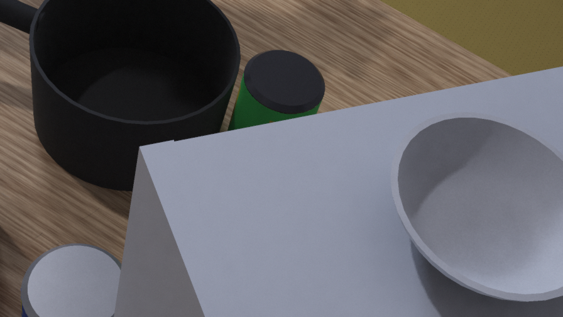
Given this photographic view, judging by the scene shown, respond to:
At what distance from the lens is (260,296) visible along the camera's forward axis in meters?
0.316

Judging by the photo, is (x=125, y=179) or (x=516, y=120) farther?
(x=125, y=179)

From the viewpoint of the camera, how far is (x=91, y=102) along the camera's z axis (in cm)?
75.1

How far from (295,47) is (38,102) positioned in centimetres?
28.5

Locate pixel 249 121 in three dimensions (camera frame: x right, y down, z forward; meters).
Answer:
(-0.025, -0.029, 0.665)

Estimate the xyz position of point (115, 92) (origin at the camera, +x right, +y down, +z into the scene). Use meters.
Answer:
(-0.151, -0.060, 0.764)

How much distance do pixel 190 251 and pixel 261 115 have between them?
13.34 inches

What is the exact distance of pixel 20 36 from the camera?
2.570 feet

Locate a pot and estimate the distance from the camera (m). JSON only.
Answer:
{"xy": [124, 78], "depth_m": 0.776}

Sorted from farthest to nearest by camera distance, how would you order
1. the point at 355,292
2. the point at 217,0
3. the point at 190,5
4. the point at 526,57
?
1. the point at 526,57
2. the point at 217,0
3. the point at 190,5
4. the point at 355,292

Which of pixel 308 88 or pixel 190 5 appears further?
pixel 190 5

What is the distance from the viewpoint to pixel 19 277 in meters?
0.641

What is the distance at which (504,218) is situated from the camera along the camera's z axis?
0.360 m

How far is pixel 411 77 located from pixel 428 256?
571mm

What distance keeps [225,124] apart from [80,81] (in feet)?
0.452

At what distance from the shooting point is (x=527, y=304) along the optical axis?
34.1 cm

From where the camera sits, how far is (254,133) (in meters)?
0.363

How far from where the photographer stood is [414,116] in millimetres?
390
